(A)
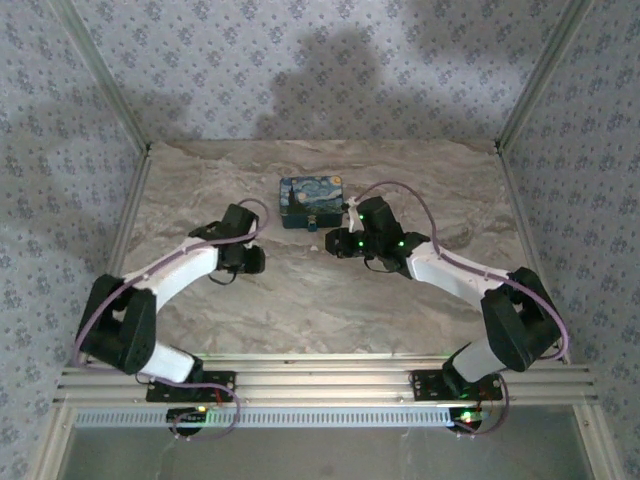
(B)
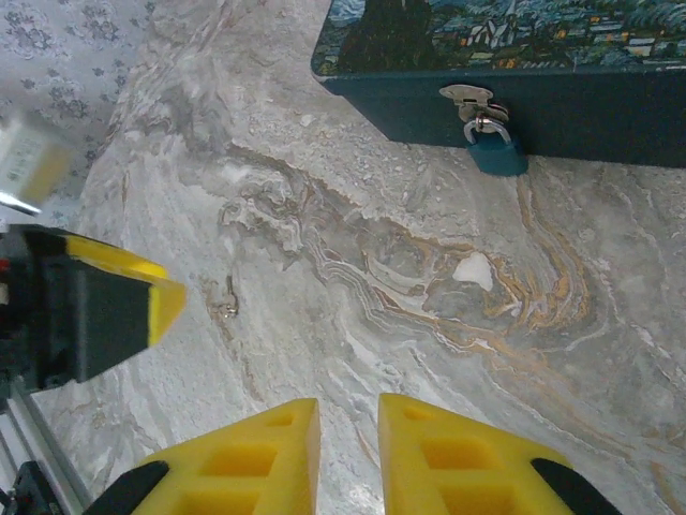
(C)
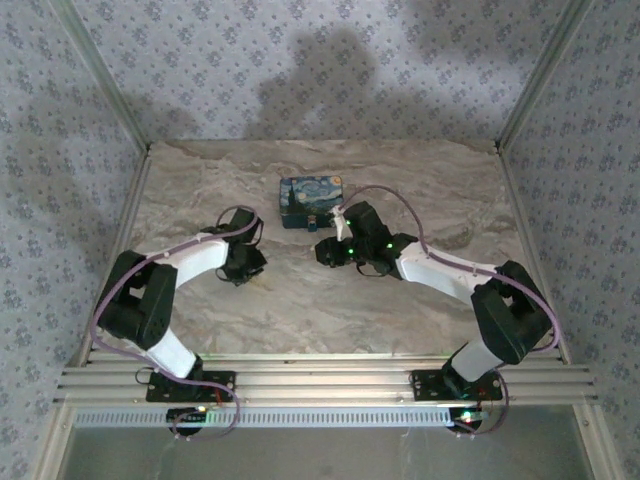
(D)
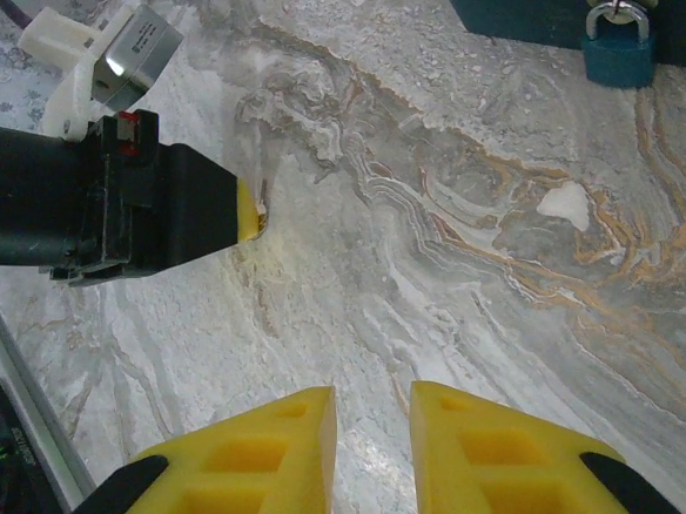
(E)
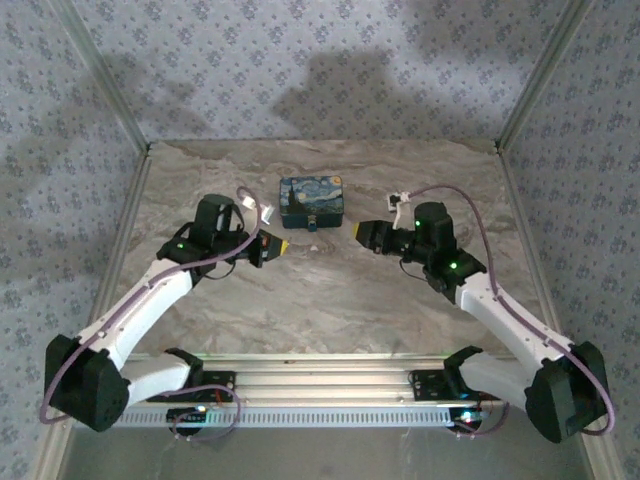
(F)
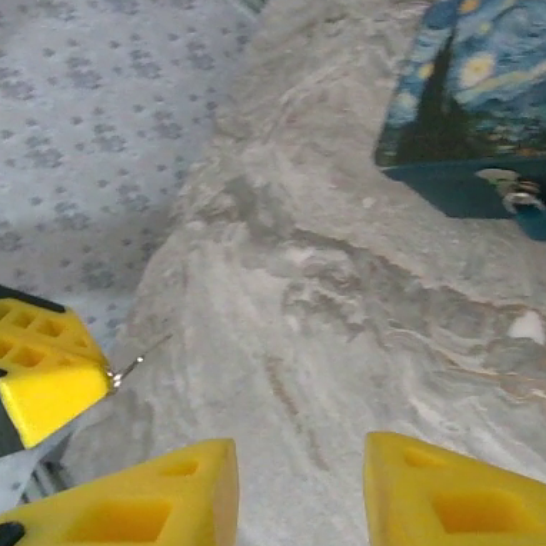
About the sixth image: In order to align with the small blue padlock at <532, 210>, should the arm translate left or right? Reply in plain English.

Should be right.

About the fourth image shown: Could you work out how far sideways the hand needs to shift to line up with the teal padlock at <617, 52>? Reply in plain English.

Should be 9.1 cm right.

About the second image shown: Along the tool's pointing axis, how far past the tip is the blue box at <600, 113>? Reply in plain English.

That'd be 9.3 cm.

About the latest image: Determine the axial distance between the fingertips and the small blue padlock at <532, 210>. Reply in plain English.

That'd be 21.5 cm.

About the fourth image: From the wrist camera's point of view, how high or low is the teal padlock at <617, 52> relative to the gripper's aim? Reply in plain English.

Estimate: 6.1 cm up.

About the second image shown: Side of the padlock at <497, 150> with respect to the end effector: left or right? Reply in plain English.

My answer: right.

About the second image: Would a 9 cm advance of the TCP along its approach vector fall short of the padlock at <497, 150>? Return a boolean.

True

